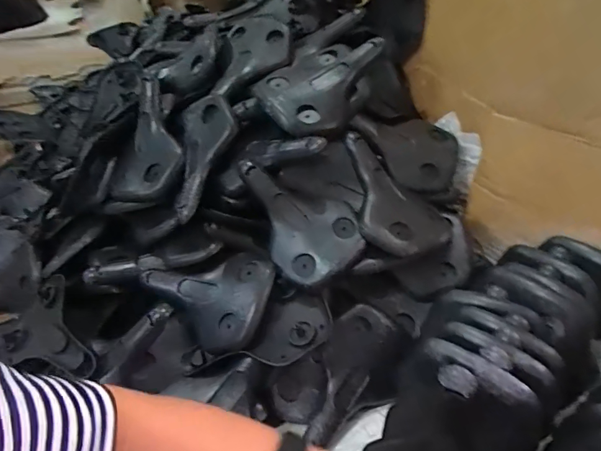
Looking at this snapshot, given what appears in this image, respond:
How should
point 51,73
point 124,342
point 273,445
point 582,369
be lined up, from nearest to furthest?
point 273,445
point 582,369
point 124,342
point 51,73

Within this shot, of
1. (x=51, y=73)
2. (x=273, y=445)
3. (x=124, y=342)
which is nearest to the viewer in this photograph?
(x=273, y=445)

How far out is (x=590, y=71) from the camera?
25.11 inches

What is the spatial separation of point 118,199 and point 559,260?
2.543 feet

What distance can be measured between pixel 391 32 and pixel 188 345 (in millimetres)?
780

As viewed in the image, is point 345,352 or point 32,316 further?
point 32,316

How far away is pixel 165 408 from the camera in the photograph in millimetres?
355

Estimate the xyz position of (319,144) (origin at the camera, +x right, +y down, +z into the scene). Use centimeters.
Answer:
(3.1, -13.2, 68.8)

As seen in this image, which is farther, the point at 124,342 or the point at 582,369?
the point at 124,342

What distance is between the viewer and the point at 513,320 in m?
0.558

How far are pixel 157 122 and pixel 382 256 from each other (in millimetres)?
493

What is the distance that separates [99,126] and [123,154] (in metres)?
0.160

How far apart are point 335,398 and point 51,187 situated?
2.810 feet

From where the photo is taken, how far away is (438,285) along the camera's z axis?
0.738m

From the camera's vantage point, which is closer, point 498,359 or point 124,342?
point 498,359

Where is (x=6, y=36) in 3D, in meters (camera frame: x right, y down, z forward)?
(-1.451, -0.933, 2.084)

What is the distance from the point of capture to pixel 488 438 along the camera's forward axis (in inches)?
20.56

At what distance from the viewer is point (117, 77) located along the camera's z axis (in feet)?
3.242

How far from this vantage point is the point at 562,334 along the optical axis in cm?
59.3

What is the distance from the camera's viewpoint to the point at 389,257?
2.258 feet

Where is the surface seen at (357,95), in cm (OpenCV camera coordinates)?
(10.6, -24.0, 78.0)

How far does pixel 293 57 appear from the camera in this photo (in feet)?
2.814

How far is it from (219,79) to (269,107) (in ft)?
0.590
